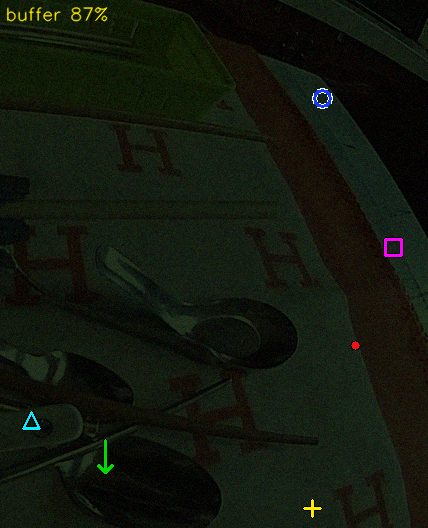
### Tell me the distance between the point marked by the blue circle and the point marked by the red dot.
35.0 centimetres

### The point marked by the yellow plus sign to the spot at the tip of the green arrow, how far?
11.8 centimetres

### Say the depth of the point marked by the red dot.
26.8 centimetres

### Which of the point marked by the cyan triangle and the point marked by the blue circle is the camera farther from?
the point marked by the blue circle

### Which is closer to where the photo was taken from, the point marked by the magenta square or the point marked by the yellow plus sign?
the point marked by the yellow plus sign

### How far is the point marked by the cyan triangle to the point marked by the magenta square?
34.5 centimetres

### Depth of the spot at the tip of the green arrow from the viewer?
14.1 centimetres

